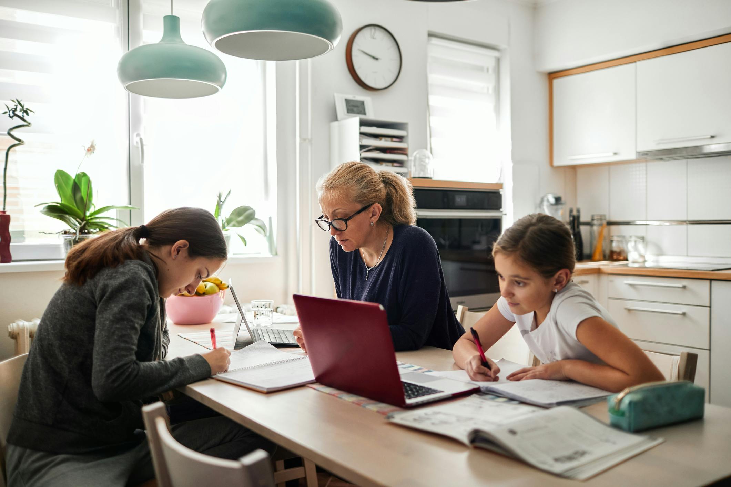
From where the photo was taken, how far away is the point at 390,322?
199 centimetres

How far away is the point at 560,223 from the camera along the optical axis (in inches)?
56.8

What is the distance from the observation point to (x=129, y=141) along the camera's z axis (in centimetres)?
288

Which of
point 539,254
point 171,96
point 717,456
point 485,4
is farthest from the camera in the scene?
point 485,4

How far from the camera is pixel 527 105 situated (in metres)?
4.27

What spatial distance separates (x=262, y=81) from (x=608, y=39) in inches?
87.2

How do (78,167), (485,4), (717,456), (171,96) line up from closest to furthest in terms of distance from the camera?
(717,456)
(171,96)
(78,167)
(485,4)

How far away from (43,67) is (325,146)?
1.39 m

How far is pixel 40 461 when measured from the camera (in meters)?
1.33

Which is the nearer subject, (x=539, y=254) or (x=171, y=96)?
(x=539, y=254)

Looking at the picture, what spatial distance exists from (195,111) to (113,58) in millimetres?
450

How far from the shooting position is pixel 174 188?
3.08 meters

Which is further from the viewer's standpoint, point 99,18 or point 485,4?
point 485,4

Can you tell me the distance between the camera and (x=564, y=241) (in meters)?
1.42

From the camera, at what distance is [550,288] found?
144 centimetres

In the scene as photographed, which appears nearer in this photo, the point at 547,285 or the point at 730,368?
the point at 547,285

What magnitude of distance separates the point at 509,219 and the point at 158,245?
10.1ft

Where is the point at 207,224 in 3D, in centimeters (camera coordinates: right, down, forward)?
(-40, -5, 155)

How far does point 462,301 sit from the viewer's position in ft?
11.4

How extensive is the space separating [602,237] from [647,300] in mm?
871

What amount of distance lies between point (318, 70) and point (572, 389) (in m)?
2.51

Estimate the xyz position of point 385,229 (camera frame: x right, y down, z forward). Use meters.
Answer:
(0.07, -0.05, 2.10)

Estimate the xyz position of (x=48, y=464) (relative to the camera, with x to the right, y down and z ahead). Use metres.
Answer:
(-0.69, 0.48, 1.32)
